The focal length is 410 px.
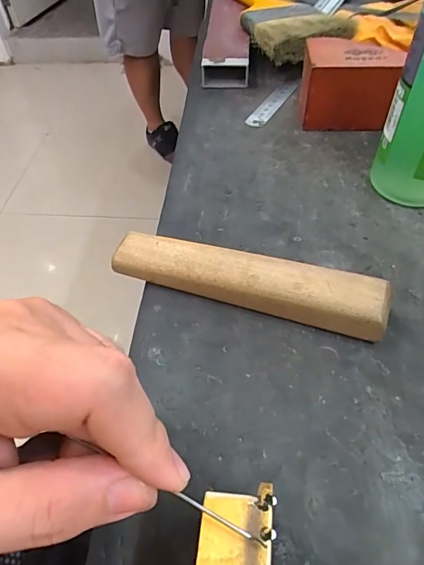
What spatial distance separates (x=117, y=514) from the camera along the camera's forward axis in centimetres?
14.2

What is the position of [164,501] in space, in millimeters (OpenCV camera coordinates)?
(-23, 105, 199)

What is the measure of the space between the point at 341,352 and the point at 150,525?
14.1 cm

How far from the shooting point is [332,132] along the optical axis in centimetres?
39.4

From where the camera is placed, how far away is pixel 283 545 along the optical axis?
0.619 feet

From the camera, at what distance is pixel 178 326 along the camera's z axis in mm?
265

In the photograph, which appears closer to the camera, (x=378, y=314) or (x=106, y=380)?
(x=106, y=380)

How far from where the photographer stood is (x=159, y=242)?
27.8 cm

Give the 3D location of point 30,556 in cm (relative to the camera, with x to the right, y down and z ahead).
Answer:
(-15.0, 22.6, 34.1)

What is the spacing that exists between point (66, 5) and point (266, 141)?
2490 millimetres

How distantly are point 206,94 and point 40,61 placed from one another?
87.94 inches

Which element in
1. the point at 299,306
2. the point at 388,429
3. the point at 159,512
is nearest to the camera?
the point at 159,512

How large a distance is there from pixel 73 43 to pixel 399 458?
245.1cm

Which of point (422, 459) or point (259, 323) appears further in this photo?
point (259, 323)

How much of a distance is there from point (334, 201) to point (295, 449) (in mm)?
202

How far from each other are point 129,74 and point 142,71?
4.5 cm

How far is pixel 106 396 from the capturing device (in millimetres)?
121

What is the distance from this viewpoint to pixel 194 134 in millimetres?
404

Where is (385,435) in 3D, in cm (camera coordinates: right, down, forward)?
(9.1, 8.1, 21.8)

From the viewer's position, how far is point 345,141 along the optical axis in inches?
15.30

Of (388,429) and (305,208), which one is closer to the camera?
(388,429)

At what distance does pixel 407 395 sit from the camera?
231mm

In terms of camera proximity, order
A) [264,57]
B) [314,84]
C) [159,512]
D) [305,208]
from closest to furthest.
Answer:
[159,512] → [305,208] → [314,84] → [264,57]
